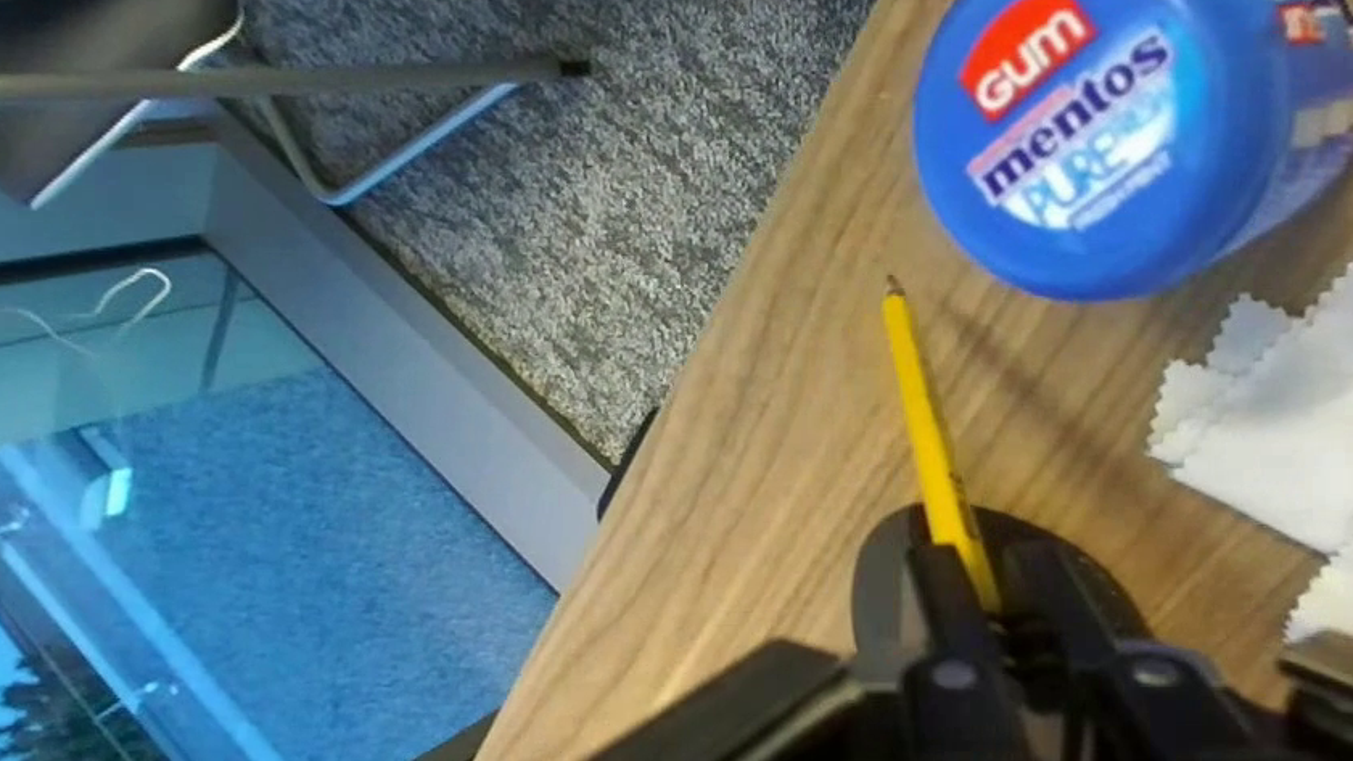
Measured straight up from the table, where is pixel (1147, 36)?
It's 0.100 meters up.
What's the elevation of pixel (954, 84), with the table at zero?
It's 0.100 meters up.
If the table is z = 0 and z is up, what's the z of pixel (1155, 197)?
Its height is 0.100 meters.
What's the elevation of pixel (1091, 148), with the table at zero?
Its height is 0.101 meters.
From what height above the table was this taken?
It's 0.272 meters up.
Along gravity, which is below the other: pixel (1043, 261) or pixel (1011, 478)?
It's pixel (1011, 478).
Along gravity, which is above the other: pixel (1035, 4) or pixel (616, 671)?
Pixel (1035, 4) is higher.
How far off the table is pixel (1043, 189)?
It's 0.101 meters up.
